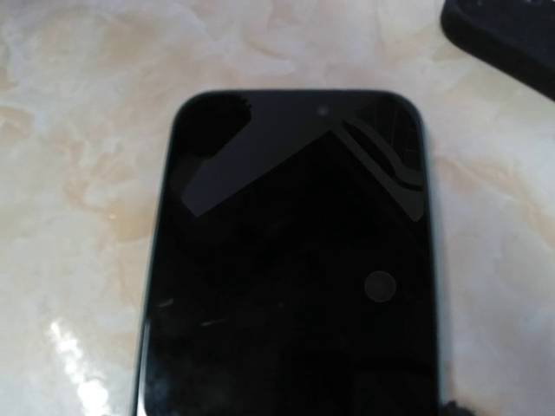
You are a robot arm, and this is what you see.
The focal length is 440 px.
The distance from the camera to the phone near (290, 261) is 10.5cm.
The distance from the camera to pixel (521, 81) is 13.3cm.
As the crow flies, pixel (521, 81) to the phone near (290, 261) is 10.0cm.
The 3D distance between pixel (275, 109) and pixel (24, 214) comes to 8.3cm.
